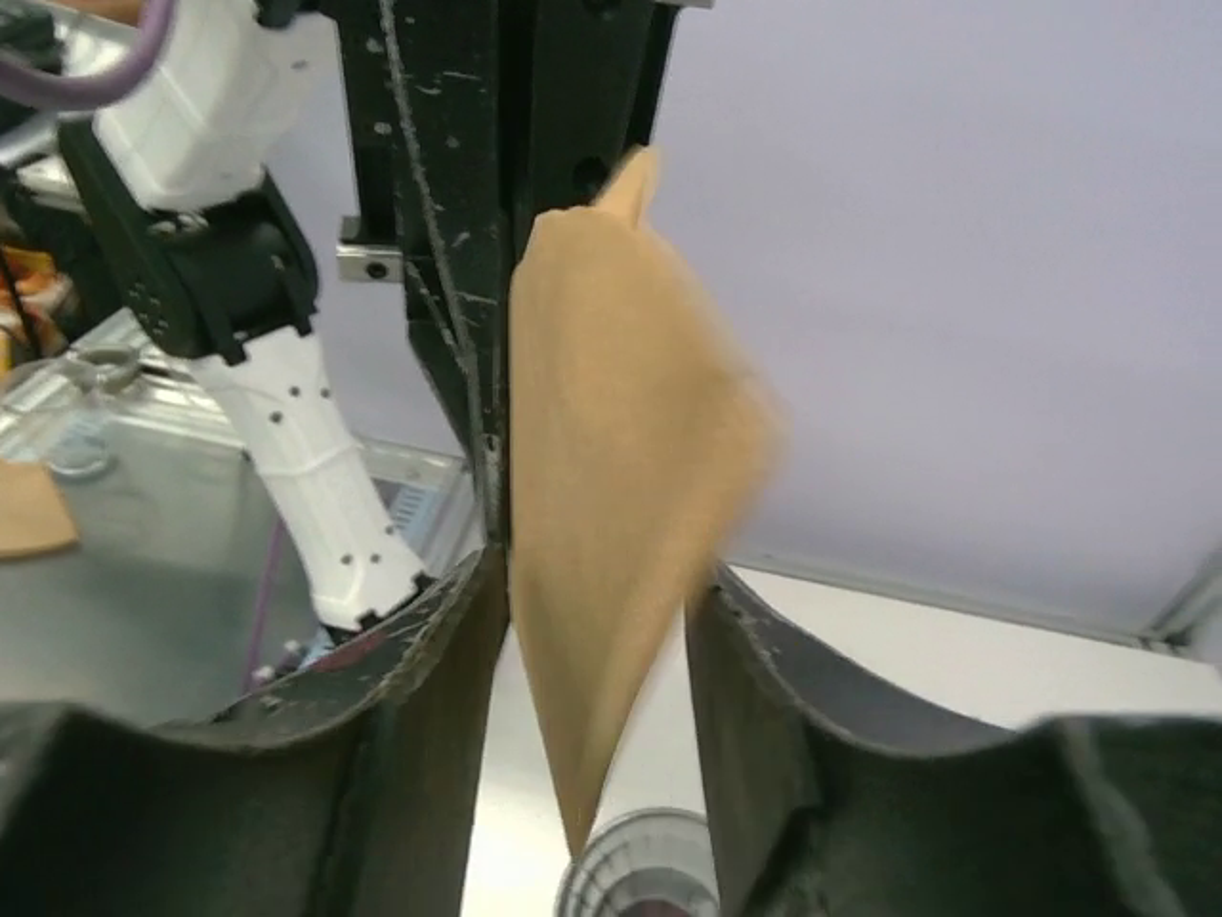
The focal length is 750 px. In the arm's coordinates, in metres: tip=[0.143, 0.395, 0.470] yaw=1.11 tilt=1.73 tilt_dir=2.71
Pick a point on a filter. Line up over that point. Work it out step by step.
Filter: at (646, 868)
Where the gripper would land: below the picture
Offset right in the picture ≈ 0.065 m
Offset up in the picture ≈ 0.051 m
Picture right, in the arm's axes = (cos(yaw), sin(yaw)) = (cos(1.11), sin(1.11)) = (0.445, 0.896)
Picture up, in the arm's axes = (-sin(yaw), cos(yaw)) = (-0.896, 0.445)
Move = offset right * picture right + offset up * picture up = 0.065 * (0.445, 0.896) + 0.051 * (-0.896, 0.445) = (-0.017, 0.081) m
Target = tip + move = (0.143, 0.395) + (-0.017, 0.081) = (0.126, 0.476) m
Distance to move = sqrt((-0.017)^2 + 0.081^2) = 0.083 m
Lined up already (within 0.02 m)? 0.083 >= 0.02, so no
